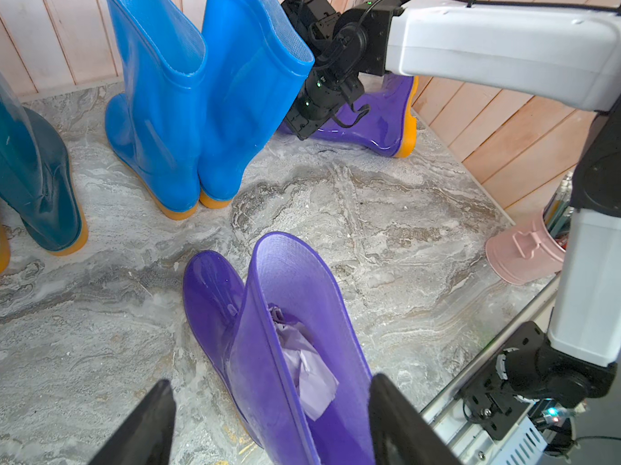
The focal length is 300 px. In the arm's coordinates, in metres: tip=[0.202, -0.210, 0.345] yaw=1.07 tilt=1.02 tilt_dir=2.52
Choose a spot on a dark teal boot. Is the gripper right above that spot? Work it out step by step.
Dark teal boot: pixel (3, 138)
Spot straight below the gripper: (221, 403)
Offset right in the picture ≈ -0.183 m
Offset up in the picture ≈ 0.156 m
Picture right, in the arm's axes = (cos(yaw), sin(yaw)) = (cos(1.07), sin(1.07)) = (0.480, 0.877)
Picture up, in the arm's axes = (-sin(yaw), cos(yaw)) = (-0.877, 0.480)
Move = offset right × picture right + offset up × picture up = -0.183 × (0.480, 0.877) + 0.156 × (-0.877, 0.480) = (-0.225, -0.086) m
Target = tip + move = (0.202, -0.210) + (-0.225, -0.086) = (-0.023, -0.296) m
Length of the move = √((-0.225)² + (-0.086)²) = 0.241 m
Lined up (within 0.02 m)? 0.241 ≥ 0.02, so no
